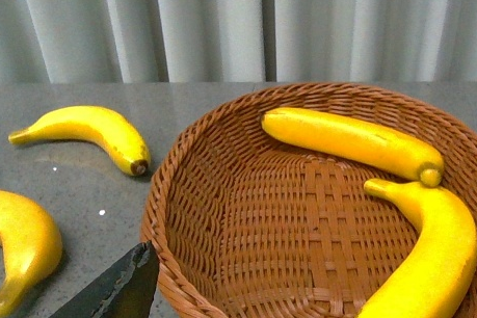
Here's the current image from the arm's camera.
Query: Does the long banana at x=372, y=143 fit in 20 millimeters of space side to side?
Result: no
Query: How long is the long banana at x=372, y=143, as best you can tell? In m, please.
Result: Probably 0.175 meters.
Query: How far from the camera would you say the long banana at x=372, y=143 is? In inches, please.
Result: Around 14.9 inches.
